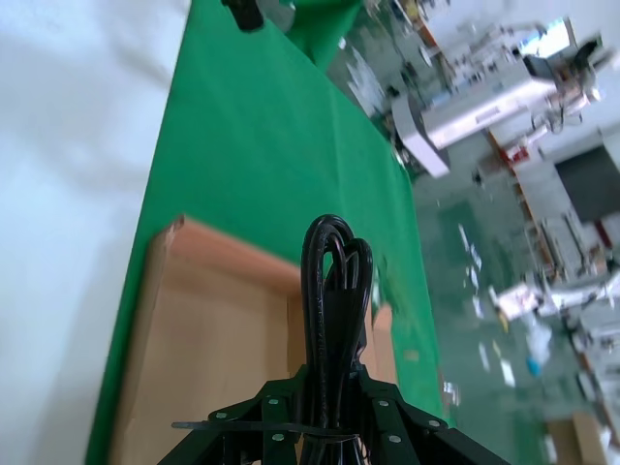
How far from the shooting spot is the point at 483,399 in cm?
262.0

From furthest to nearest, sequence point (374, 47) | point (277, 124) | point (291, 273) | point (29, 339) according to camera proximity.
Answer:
1. point (374, 47)
2. point (277, 124)
3. point (291, 273)
4. point (29, 339)

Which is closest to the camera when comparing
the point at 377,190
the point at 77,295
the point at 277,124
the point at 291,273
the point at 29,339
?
the point at 29,339

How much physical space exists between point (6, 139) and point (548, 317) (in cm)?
572.8

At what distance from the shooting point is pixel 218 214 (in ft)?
1.301

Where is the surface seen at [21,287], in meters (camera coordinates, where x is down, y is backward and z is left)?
(0.033, -0.239, 0.185)

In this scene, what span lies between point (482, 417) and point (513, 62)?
2416 mm

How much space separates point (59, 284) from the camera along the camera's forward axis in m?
0.257

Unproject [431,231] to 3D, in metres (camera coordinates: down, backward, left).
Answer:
(-0.033, -3.052, -0.961)

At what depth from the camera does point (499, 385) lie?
9.563ft

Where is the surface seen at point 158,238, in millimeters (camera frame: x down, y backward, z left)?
(3, -305, 124)

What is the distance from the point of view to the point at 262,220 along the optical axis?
17.55 inches

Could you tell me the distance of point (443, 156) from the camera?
296.6 centimetres

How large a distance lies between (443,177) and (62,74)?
3.810 metres

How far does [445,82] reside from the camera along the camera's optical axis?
202.78 inches

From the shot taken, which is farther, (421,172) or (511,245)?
(511,245)

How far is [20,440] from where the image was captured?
214 millimetres

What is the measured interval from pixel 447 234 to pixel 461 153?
5.999 feet

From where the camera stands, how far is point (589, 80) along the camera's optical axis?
2.491m

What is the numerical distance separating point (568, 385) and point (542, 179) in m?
2.832

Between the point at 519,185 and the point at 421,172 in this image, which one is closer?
the point at 421,172

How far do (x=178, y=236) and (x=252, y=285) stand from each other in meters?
0.109

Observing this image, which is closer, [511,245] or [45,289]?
[45,289]
